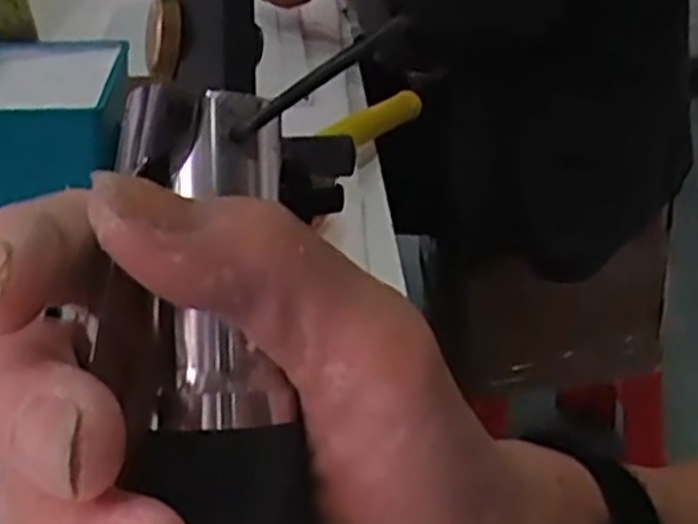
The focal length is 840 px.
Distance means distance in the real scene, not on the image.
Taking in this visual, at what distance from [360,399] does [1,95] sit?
41.1cm

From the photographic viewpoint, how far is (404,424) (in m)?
0.16

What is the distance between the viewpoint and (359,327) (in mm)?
158

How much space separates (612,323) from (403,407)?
3.321 ft

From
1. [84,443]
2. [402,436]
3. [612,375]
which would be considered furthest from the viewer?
[612,375]

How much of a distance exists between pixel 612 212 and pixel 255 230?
117.0 cm

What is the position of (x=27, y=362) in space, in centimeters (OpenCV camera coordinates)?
(-5.4, 1.7, 14.3)

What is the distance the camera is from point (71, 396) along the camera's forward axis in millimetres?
129

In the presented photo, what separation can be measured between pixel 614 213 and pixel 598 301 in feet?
0.72

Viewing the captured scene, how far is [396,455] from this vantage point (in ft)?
0.54

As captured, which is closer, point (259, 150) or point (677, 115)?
point (259, 150)

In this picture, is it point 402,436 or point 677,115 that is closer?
point 402,436

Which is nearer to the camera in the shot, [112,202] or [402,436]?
[112,202]

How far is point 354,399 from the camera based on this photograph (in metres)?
0.16

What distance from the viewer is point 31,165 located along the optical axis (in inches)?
17.85

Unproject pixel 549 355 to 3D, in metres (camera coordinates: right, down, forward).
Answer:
(0.267, 0.124, 1.141)

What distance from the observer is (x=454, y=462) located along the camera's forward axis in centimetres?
17.1

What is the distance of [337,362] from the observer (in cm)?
15.9

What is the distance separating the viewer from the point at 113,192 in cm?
13.6

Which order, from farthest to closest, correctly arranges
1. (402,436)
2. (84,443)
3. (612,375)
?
1. (612,375)
2. (402,436)
3. (84,443)

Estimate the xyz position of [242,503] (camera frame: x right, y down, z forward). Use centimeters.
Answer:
(-2.0, 4.4, 15.9)

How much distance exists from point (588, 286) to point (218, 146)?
93.5 centimetres

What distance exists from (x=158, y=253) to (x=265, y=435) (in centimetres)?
4.5
